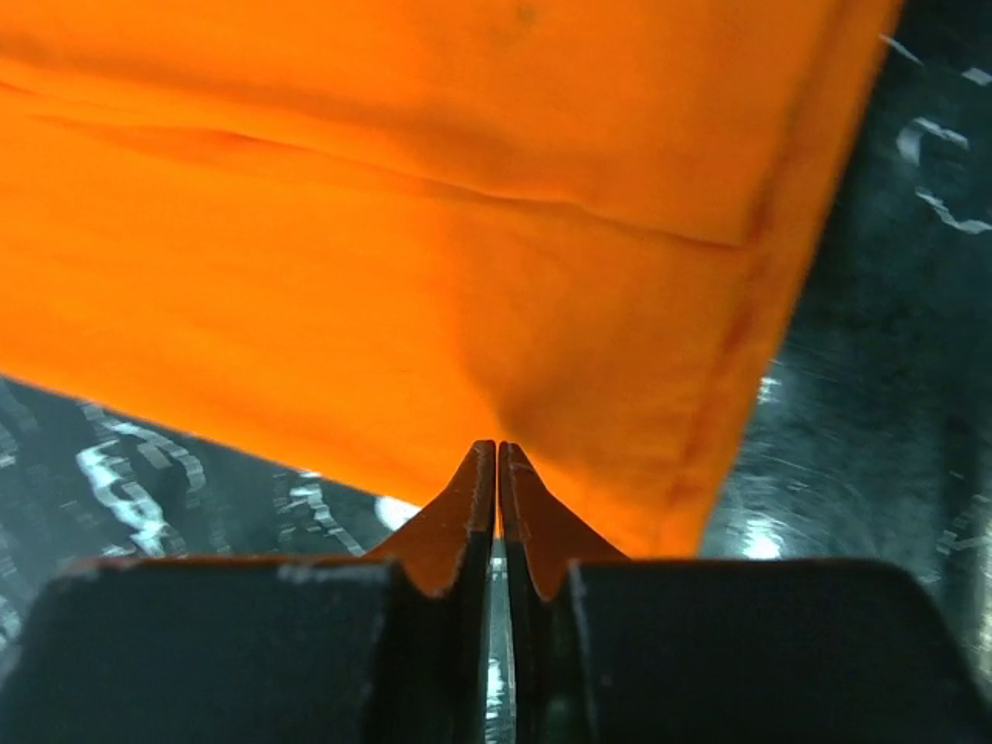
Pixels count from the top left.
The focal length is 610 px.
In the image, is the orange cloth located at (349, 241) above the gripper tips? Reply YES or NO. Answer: YES.
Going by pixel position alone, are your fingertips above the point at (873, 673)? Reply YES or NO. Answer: YES.
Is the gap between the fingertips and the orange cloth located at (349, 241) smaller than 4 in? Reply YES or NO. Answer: YES.
